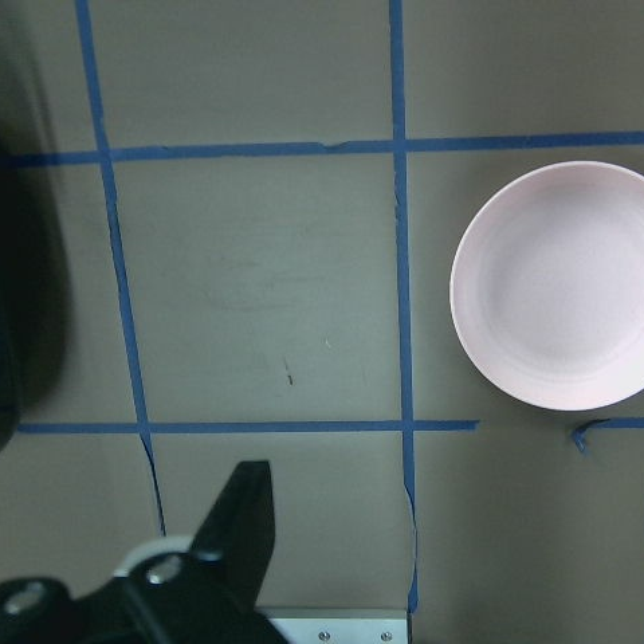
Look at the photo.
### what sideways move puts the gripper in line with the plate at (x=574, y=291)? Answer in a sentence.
The side offset from the fingertips to the plate at (x=574, y=291) works out to 11.1 cm to the right.

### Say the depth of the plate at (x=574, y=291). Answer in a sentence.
The range from the camera to the plate at (x=574, y=291) is 51.1 cm.

